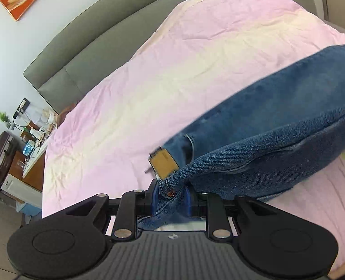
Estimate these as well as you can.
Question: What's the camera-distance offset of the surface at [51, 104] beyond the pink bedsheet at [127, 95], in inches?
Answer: around 17.6 inches

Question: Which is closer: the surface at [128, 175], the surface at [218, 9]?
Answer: the surface at [128, 175]

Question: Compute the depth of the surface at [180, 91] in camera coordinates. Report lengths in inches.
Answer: around 19.2 inches

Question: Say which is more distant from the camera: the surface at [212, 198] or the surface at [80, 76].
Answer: the surface at [80, 76]

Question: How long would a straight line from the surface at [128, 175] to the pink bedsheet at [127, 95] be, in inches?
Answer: around 13.8 inches

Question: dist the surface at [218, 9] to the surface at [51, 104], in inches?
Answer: around 53.6 inches

